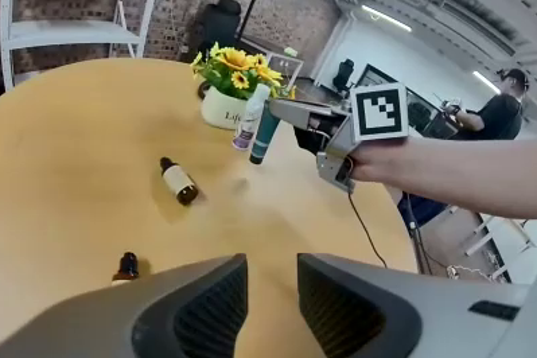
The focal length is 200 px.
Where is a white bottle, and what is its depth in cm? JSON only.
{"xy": [245, 131], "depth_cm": 40.3}
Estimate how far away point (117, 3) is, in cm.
137.0
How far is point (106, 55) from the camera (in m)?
1.617
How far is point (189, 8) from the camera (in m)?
2.049
